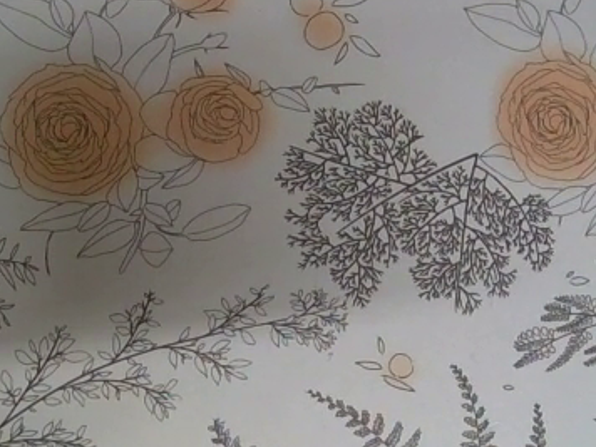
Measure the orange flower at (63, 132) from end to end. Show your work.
Real span ≈ 3.9 cm
Edge pixels: (2, 132), (141, 132)
Apparent span = 141 − 2 = 139 px
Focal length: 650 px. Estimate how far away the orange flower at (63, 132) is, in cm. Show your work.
Depth = focal length × real span ÷ apparent span = 650 × 3.9 ÷ 139 = 18.2 cm
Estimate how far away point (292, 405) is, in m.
0.186
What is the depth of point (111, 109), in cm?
18.8
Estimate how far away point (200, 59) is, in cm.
19.2
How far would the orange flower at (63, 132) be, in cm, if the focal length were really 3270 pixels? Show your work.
Depth = focal length × real span ÷ apparent span = 3270 × 3.9 ÷ 139 = 91.7 cm
